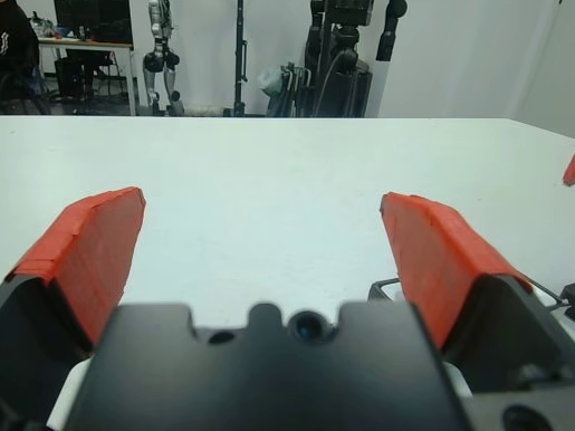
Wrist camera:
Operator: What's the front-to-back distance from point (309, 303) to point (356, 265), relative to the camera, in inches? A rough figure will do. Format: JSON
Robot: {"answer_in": 2}
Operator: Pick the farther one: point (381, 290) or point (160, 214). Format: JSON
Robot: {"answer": "point (160, 214)"}
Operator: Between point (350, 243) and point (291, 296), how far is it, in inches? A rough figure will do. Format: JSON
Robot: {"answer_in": 4}
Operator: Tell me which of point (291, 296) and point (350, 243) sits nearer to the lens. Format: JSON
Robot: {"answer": "point (291, 296)"}
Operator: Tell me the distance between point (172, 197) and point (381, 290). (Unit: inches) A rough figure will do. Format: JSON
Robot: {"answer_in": 9}
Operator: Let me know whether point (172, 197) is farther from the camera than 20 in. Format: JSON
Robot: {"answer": false}
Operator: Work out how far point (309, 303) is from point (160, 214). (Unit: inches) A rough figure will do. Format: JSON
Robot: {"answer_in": 6}
